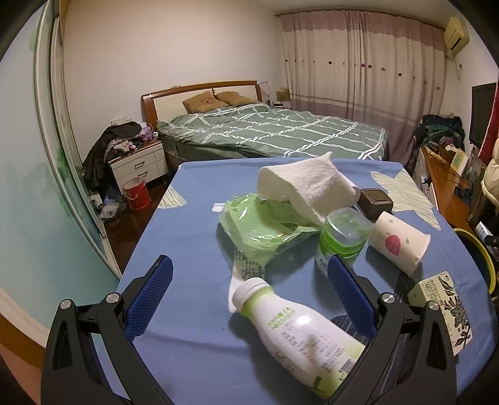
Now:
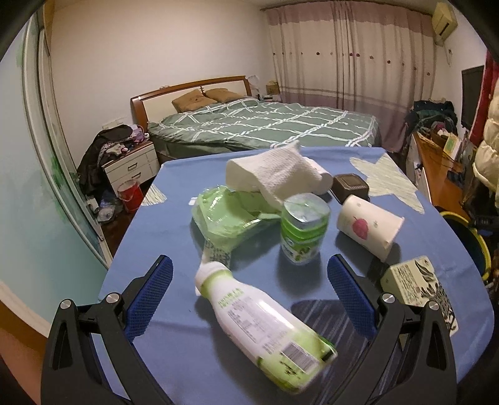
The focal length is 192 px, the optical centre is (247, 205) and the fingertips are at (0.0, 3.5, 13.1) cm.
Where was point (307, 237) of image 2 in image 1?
[349, 253]
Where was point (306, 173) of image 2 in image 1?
[342, 187]
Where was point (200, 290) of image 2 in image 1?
[240, 308]
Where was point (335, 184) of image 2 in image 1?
[361, 198]
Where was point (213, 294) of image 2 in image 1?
[259, 313]
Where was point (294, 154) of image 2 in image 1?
[330, 166]
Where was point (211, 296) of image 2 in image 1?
[256, 316]
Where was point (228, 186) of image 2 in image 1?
[258, 194]
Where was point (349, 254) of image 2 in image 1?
[378, 268]
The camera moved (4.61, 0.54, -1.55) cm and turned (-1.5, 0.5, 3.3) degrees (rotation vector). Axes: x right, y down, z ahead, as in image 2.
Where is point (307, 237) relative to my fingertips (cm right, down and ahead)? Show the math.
Match in image 1: (349, 253)
Lens distortion: too large to triangulate
Depth ~ 20.0 cm
Right of the camera ~ 6.5 cm
Down from the camera ~ 3.5 cm
From the fingertips = (right, down, depth) - fingertips = (6.5, 3.5, 20.0) - (0.0, 3.5, 13.1) = (6.5, 0.0, 6.9) cm
Would closing now pinch that exact spot? no
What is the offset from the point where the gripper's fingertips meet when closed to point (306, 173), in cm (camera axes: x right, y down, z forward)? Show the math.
Match in image 1: (342, 187)
Lens distortion: too large to triangulate
Depth ~ 26.8 cm
Right of the camera ~ 8.5 cm
Down from the camera ~ -4.6 cm
From the fingertips = (right, down, depth) - fingertips = (8.5, -4.6, 26.8) - (0.0, 3.5, 13.1) = (8.5, -8.1, 13.7) cm
Would closing now pinch that exact spot? no
